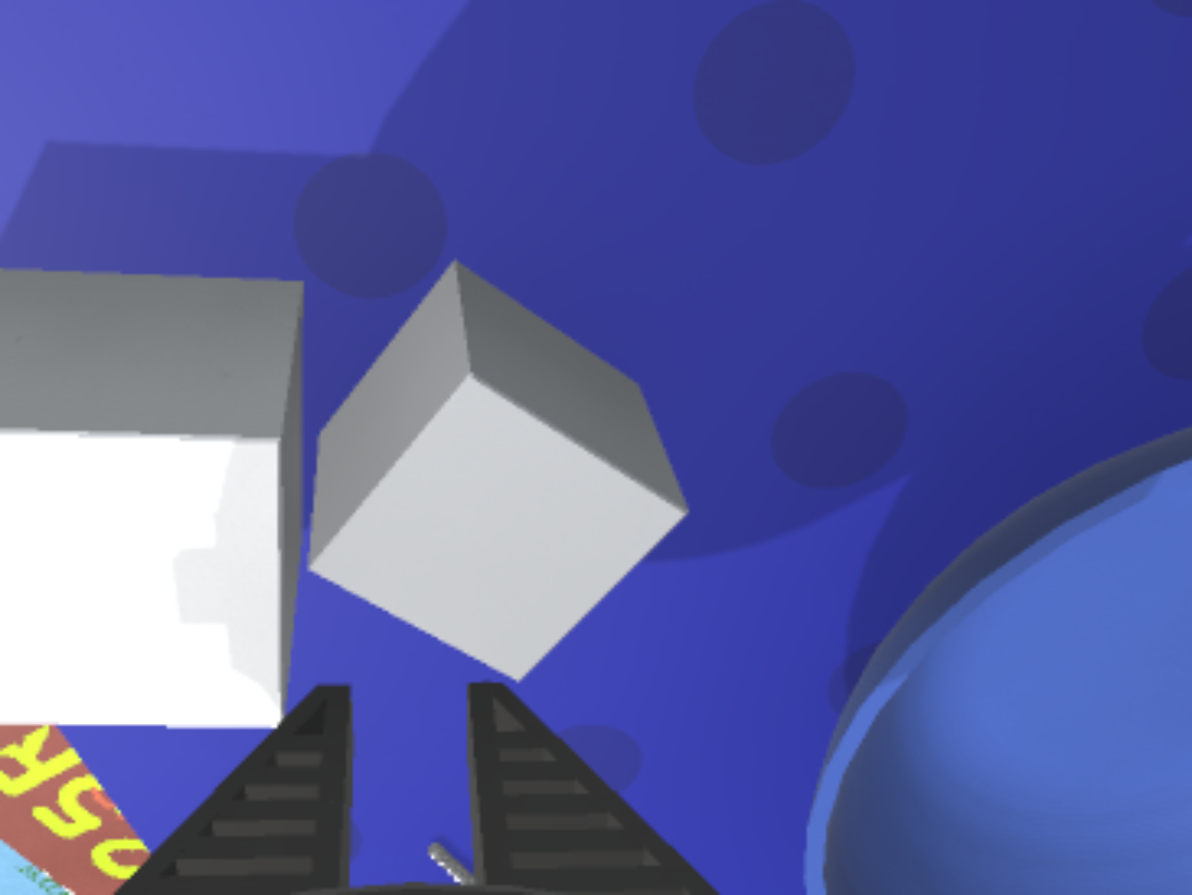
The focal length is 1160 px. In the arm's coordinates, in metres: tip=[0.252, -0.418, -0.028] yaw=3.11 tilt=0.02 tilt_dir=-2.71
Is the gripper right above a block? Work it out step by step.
Block: pixel (488, 478)
Going straight down, the gripper lands at: (403, 506)
Offset right in the image ≈ 0.010 m
Offset up in the image ≈ 0.027 m
Image right, in the arm's axes = (cos(yaw), sin(yaw)) = (cos(3.11), sin(3.11)) = (-1.000, 0.032)
Image up, in the arm's axes = (-sin(yaw), cos(yaw)) = (-0.032, -1.000)
Move = offset right * image right + offset up * image up = 0.010 * (-1.000, 0.032) + 0.027 * (-0.032, -1.000) = (-0.011, -0.027) m
New position = tip + move = (0.252, -0.418) + (-0.011, -0.027) = (0.241, -0.445) m
Length of the move = sqrt((-0.011)^2 + (-0.027)^2) = 0.029 m
Lined up (within 0.02 m)? 0.029 >= 0.02, so no
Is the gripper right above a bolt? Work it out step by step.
Bolt: pixel (449, 863)
Going straight down, the gripper lands at: (403, 506)
Offset right in the image ≈ 0.009 m
Offset up in the image ≈ -0.085 m
Image right, in the arm's axes = (cos(yaw), sin(yaw)) = (cos(3.11), sin(3.11)) = (-1.000, 0.032)
Image up, in the arm's axes = (-sin(yaw), cos(yaw)) = (-0.032, -1.000)
Move = offset right * image right + offset up * image up = 0.009 * (-1.000, 0.032) + (-0.085) * (-0.032, -1.000) = (-0.006, 0.085) m
New position = tip + move = (0.252, -0.418) + (-0.006, 0.085) = (0.246, -0.333) m
Length of the move = sqrt((-0.006)^2 + 0.085^2) = 0.085 m
Lined up (within 0.02 m)? 0.085 >= 0.02, so no
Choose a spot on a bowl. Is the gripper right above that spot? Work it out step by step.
Bowl: pixel (1177, 746)
Going straight down, the gripper lands at: (403, 506)
Offset right in the image ≈ 0.147 m
Offset up in the image ≈ -0.057 m
Image right, in the arm's axes = (cos(yaw), sin(yaw)) = (cos(3.11), sin(3.11)) = (-1.000, 0.032)
Image up, in the arm's axes = (-sin(yaw), cos(yaw)) = (-0.032, -1.000)
Move = offset right * image right + offset up * image up = 0.147 * (-1.000, 0.032) + (-0.057) * (-0.032, -1.000) = (-0.145, 0.062) m
New position = tip + move = (0.252, -0.418) + (-0.145, 0.062) = (0.107, -0.356) m
Length of the move = sqrt((-0.145)^2 + 0.062^2) = 0.158 m
Lined up (within 0.02 m)? 0.158 >= 0.02, so no
